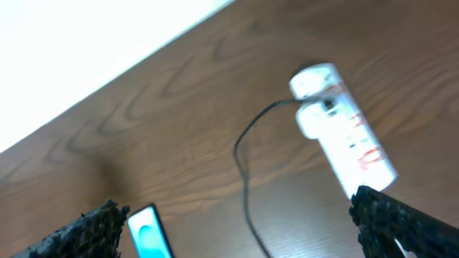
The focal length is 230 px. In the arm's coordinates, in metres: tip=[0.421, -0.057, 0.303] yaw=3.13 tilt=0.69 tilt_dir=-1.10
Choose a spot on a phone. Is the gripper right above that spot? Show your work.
Phone: pixel (146, 235)
Spot straight below the gripper: (295, 180)
Error right in the image ≈ -0.293 m
Error up in the image ≈ -0.116 m
Image right, in the arm's axes = (cos(yaw), sin(yaw)) = (cos(3.13), sin(3.13)) = (-1.000, 0.012)
Image up, in the arm's axes = (-sin(yaw), cos(yaw)) = (-0.012, -1.000)
Move = error right * image right + error up * image up = -0.293 * (-1.000, 0.012) + (-0.116) * (-0.012, -1.000) = (0.294, 0.112) m
New position = tip + move = (0.421, -0.057) + (0.294, 0.112) = (0.715, 0.055) m
Length of the move = sqrt(0.294^2 + 0.112^2) = 0.315 m
Lined up (within 0.02 m)? 0.315 >= 0.02, so no
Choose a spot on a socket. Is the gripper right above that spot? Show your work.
Socket: pixel (347, 136)
Spot straight below the gripper: (295, 180)
Error right in the image ≈ 0.078 m
Error up in the image ≈ 0.066 m
Image right, in the arm's axes = (cos(yaw), sin(yaw)) = (cos(3.13), sin(3.13)) = (-1.000, 0.012)
Image up, in the arm's axes = (-sin(yaw), cos(yaw)) = (-0.012, -1.000)
Move = error right * image right + error up * image up = 0.078 * (-1.000, 0.012) + 0.066 * (-0.012, -1.000) = (-0.079, -0.065) m
New position = tip + move = (0.421, -0.057) + (-0.079, -0.065) = (0.342, -0.122) m
Length of the move = sqrt((-0.079)^2 + (-0.065)^2) = 0.102 m
Lined up (within 0.02 m)? 0.102 >= 0.02, so no
